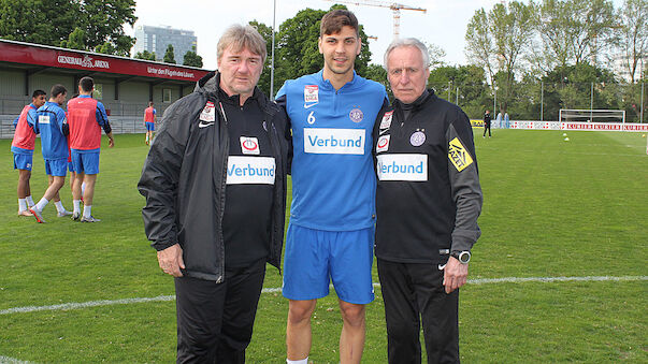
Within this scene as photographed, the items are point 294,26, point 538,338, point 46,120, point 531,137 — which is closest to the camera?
point 538,338

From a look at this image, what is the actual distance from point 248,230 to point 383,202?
0.78 meters

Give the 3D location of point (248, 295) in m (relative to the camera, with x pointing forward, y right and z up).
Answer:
(3.02, -0.42, -0.63)

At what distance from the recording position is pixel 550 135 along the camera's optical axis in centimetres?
4034

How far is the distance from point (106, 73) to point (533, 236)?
34.0m

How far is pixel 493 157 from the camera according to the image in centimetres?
2136

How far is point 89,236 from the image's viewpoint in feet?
25.1

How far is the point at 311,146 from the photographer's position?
133 inches

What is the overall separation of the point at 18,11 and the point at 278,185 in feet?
160

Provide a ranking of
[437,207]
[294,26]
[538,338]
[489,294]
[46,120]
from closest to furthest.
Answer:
1. [437,207]
2. [538,338]
3. [489,294]
4. [46,120]
5. [294,26]

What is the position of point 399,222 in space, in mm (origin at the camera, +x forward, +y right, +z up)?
(3061, 422, -229)

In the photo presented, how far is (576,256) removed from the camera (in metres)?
6.74

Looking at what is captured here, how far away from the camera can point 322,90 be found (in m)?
3.45

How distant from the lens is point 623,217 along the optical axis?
9414mm

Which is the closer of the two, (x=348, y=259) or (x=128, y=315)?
(x=348, y=259)

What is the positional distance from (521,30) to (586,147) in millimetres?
51515

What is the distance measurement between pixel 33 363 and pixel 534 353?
3.46m

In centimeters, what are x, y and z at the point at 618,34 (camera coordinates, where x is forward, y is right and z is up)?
(7219, 3893, 1947)

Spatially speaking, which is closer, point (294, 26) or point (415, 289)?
point (415, 289)

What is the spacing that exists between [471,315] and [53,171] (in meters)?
7.22

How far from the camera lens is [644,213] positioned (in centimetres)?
983

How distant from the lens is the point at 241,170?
2.87m

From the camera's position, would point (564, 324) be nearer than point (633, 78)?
Yes
